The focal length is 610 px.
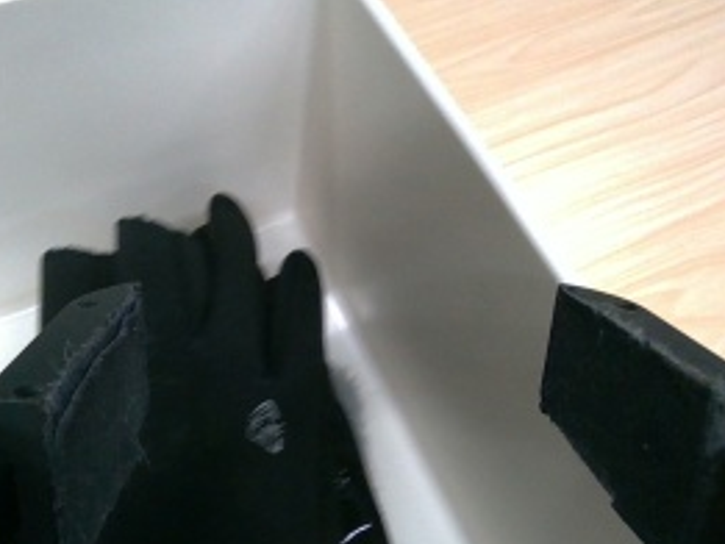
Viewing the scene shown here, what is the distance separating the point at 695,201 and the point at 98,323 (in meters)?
0.339

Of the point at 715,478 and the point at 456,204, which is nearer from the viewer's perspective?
the point at 715,478

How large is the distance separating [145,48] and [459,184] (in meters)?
0.109

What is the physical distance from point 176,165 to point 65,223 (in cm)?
5.1

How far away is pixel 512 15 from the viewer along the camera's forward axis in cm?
39.1

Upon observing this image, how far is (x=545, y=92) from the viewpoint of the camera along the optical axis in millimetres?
363

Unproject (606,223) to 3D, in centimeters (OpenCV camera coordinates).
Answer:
(12.4, -2.5, 32.5)

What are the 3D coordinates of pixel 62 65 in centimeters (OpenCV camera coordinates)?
(-9.3, -6.5, 17.9)

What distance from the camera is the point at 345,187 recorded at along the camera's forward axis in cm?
23.9

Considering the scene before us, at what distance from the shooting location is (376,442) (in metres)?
0.254

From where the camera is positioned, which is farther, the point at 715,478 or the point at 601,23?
the point at 601,23

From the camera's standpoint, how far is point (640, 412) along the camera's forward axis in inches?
3.28

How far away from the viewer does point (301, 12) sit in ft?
0.671

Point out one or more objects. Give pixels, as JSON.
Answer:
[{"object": "black glove", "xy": [234, 412]}]

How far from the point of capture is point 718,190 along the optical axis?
347mm

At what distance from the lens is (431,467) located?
0.819 feet

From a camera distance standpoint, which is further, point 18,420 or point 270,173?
point 270,173

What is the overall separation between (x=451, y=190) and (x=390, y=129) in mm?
32
